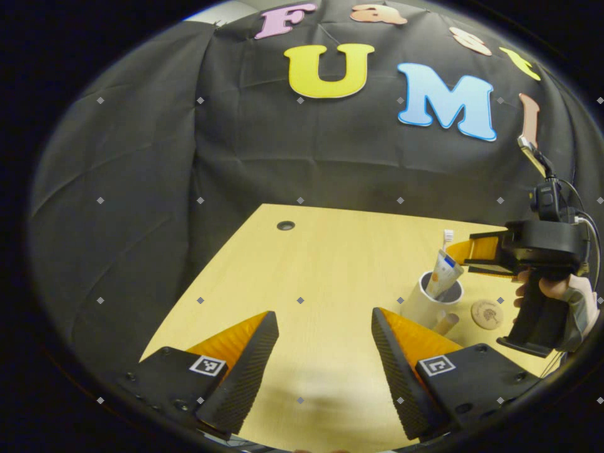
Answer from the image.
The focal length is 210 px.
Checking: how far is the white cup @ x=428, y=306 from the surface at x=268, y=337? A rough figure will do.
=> 25cm
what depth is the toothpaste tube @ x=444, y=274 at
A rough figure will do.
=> 21cm
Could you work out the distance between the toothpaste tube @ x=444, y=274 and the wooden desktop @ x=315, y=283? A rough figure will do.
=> 26cm
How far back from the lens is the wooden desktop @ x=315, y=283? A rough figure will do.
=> 41cm
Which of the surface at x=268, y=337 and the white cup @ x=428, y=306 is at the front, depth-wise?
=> The surface at x=268, y=337
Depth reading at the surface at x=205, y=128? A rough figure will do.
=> 76cm
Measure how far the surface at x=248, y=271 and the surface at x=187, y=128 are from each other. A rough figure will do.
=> 85cm
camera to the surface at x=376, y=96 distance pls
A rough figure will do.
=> 54cm
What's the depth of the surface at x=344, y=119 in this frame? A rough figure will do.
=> 61cm
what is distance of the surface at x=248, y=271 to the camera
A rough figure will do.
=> 46cm
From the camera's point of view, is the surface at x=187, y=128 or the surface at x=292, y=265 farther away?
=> The surface at x=187, y=128
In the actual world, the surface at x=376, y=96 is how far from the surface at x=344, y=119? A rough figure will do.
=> 16cm
